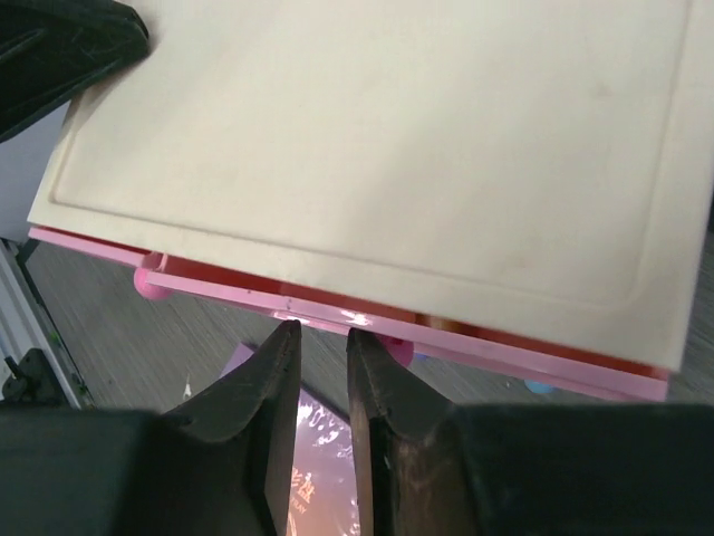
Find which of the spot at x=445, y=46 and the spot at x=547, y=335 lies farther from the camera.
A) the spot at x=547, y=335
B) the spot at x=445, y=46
B)
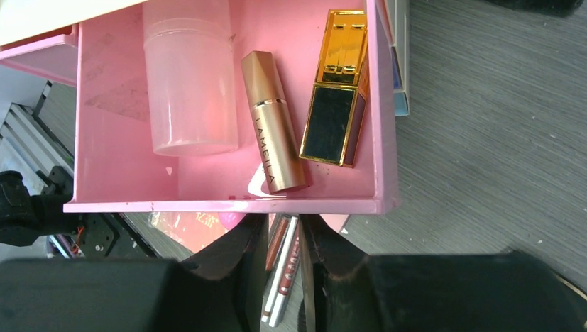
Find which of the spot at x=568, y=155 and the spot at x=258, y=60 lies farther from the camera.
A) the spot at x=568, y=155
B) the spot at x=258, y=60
A)
